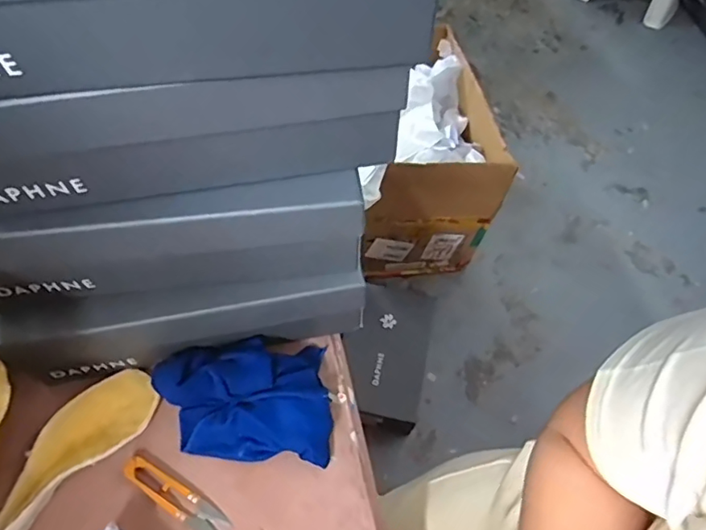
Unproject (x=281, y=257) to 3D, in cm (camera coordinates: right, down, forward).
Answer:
(-5.7, -0.6, 42.9)

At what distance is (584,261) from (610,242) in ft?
0.322

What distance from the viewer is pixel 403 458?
1078 mm

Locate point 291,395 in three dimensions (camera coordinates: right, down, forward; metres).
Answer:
(-0.053, 0.111, 0.461)

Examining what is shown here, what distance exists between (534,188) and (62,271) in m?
1.311

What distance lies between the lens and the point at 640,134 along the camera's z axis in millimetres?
1636

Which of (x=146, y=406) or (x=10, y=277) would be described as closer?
(x=10, y=277)

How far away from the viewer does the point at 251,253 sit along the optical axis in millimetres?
421

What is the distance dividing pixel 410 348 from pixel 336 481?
2.414ft

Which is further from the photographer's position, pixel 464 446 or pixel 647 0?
pixel 647 0

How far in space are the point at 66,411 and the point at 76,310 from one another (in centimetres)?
9.9

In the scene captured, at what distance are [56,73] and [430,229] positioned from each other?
3.164 ft

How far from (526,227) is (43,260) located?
1223mm

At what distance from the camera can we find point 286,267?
17.35 inches

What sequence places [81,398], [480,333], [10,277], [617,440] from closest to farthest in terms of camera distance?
[617,440] < [10,277] < [81,398] < [480,333]

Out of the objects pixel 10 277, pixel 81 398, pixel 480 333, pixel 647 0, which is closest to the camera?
pixel 10 277

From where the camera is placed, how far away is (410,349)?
1.176 m

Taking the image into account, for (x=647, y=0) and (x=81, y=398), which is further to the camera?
(x=647, y=0)

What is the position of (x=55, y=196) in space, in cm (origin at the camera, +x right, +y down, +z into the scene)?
(-19.3, -4.4, 35.0)

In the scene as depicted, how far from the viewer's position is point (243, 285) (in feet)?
1.482

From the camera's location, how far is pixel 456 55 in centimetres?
119.0

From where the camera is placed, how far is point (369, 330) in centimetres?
115.0

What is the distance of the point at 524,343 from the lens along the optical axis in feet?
4.099
